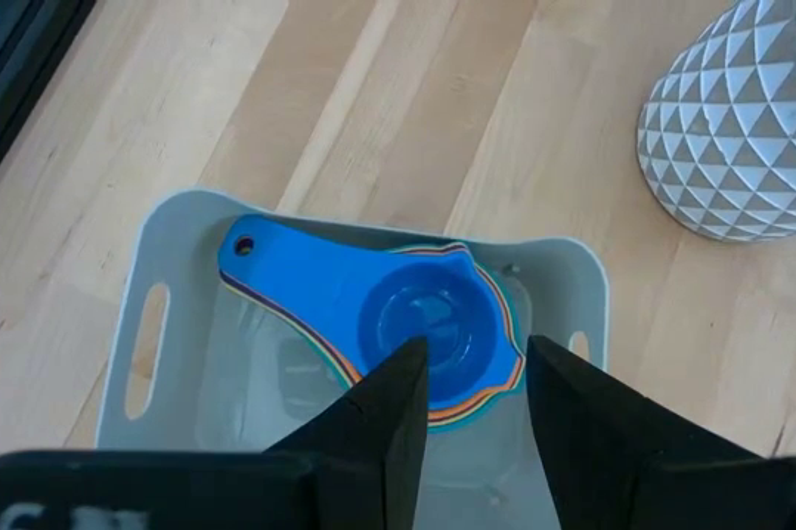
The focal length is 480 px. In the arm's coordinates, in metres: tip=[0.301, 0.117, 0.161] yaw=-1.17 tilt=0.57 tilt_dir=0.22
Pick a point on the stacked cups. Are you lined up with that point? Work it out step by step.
Stacked cups: pixel (427, 319)
Where the gripper would land: (415, 365)
Offset right in the picture ≈ 0.001 m
Offset up in the picture ≈ 0.019 m
Picture right, in the arm's axes = (cos(yaw), sin(yaw)) = (cos(-1.17), sin(-1.17)) = (0.390, -0.921)
Picture up, in the arm's axes = (-sin(yaw), cos(yaw)) = (0.921, 0.390)
Move = offset right · picture right + offset up · picture up = 0.001 · (0.390, -0.921) + 0.019 · (0.921, 0.390) = (0.018, 0.006) m
Target = tip + move = (0.301, 0.117) + (0.018, 0.006) = (0.319, 0.123) m
Length of the move = √(0.018² + 0.006²) = 0.019 m
Lined up (within 0.02 m)? 0.019 < 0.02, so yes
